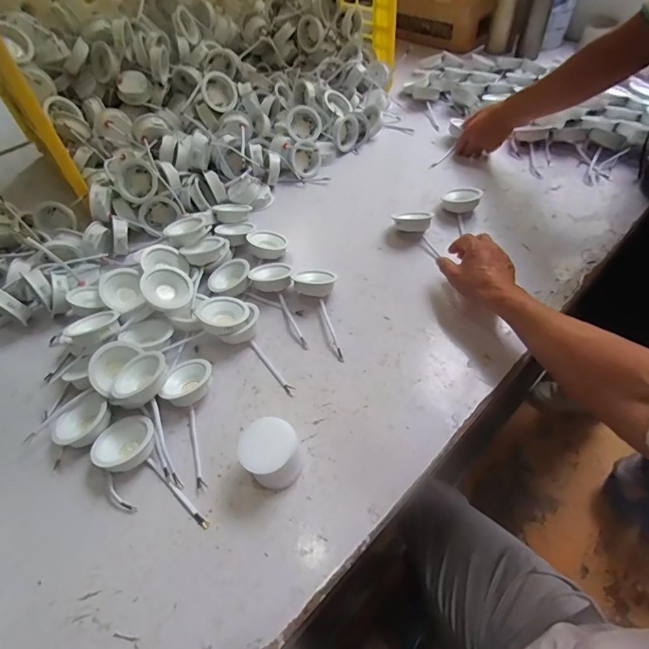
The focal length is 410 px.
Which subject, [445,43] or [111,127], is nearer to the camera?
[111,127]

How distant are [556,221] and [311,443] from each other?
22.71 inches

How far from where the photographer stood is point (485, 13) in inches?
46.42

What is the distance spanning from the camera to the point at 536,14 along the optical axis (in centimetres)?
115.3

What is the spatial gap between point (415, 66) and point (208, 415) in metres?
1.097

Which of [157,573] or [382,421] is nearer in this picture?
[157,573]

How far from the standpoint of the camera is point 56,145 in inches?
26.33

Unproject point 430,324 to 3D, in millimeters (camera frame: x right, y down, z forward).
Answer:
(153, 0, 592)

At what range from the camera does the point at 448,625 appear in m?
0.526

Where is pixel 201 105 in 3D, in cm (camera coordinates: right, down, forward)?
(-24.6, -43.9, 82.7)

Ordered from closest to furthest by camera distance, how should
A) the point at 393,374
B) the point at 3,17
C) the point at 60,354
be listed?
the point at 393,374, the point at 60,354, the point at 3,17

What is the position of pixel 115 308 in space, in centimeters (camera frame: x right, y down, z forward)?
(-30.1, -2.3, 59.5)

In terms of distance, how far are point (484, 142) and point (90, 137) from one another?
0.766 m

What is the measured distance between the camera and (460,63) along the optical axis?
3.738ft

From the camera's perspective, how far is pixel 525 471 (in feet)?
3.963

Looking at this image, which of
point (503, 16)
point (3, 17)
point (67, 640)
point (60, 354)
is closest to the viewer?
point (67, 640)

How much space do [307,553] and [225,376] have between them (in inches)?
9.88

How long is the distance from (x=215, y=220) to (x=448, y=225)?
1.378 ft

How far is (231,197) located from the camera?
80.2cm

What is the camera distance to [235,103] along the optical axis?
841mm

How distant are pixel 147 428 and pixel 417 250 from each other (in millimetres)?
490

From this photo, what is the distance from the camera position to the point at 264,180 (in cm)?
81.8

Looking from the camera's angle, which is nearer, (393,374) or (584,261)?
(393,374)
